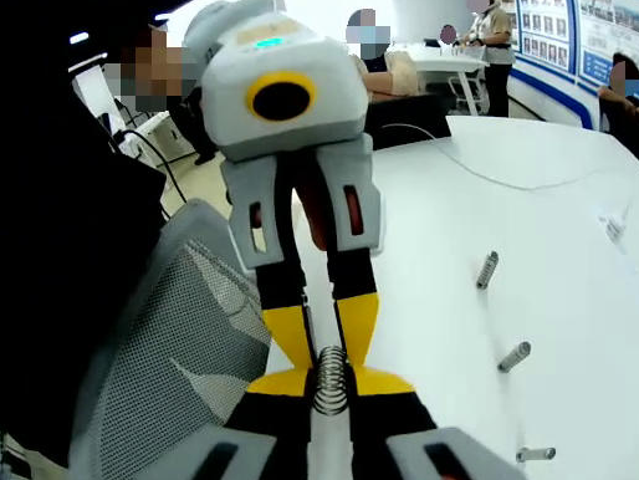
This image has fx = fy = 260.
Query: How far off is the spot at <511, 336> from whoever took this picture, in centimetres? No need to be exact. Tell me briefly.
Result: It's 22 cm away.
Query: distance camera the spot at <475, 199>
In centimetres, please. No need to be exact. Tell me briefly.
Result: Depth: 38 cm.
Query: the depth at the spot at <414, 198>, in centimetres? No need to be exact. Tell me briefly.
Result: 42 cm from the camera.
